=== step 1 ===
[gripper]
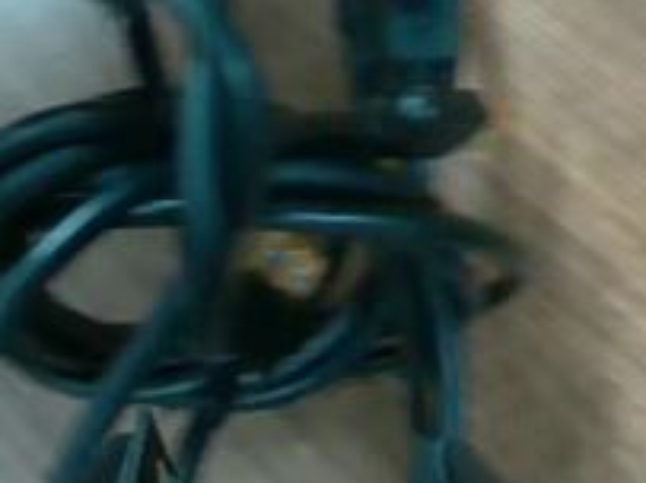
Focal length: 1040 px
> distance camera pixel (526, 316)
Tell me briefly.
Pixel (526, 316) lies at roughly 9.8 inches from the camera.
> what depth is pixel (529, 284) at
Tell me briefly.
Measured from the camera, pixel (529, 284) is 9.8 inches away.
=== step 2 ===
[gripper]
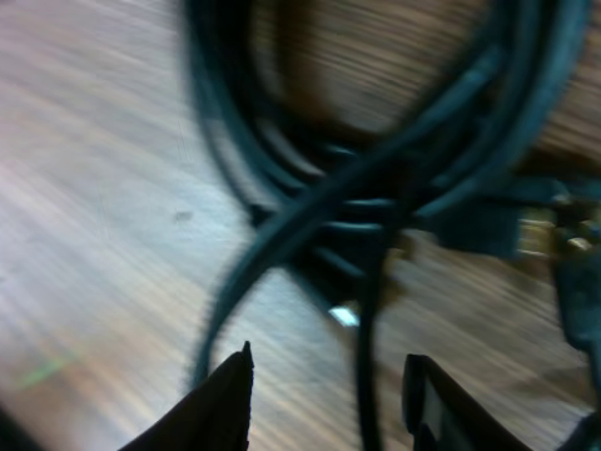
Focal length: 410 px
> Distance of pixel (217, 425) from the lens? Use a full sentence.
Relative to the camera, pixel (217, 425) sits at a depth of 2.8 inches.
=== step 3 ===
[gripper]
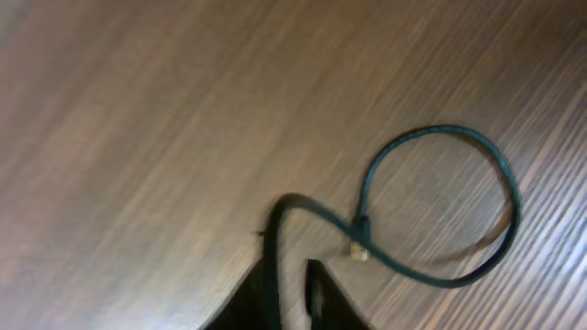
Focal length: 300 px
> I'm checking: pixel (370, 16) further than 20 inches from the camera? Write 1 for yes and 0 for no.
0
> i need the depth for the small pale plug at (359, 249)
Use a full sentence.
The range from the camera to the small pale plug at (359, 249) is 9.0 inches.
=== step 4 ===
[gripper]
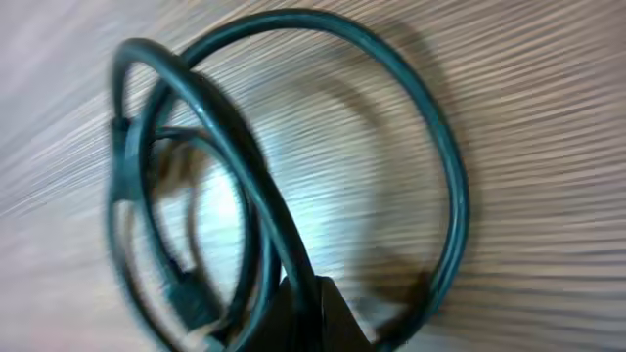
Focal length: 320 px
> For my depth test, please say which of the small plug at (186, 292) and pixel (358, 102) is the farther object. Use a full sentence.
Between the small plug at (186, 292) and pixel (358, 102), the greater distance from the camera belongs to the small plug at (186, 292).
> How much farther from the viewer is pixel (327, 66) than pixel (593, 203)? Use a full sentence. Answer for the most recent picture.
Pixel (327, 66) is more remote from the camera than pixel (593, 203) by 1.4 inches.
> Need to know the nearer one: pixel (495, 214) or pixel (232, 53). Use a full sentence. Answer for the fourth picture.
Checking pixel (495, 214) against pixel (232, 53), the one with less depth is pixel (495, 214).
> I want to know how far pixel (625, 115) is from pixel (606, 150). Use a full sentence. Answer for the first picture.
Pixel (606, 150) lies at a distance from pixel (625, 115) of about 0.4 inches.
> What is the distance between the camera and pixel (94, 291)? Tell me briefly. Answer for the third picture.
The camera is separated from pixel (94, 291) by 10.3 inches.
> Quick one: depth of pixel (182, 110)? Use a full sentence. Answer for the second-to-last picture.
The distance between the camera and pixel (182, 110) comes out to 10.7 inches.
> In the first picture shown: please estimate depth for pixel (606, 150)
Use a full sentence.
Judging by eye, pixel (606, 150) is 9.9 inches from the camera.
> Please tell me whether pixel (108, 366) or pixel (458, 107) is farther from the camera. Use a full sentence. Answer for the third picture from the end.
Of the two, pixel (108, 366) and pixel (458, 107), the farther is pixel (108, 366).
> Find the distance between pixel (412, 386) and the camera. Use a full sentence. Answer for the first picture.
The estimated depth of pixel (412, 386) from the camera is 9.1 inches.
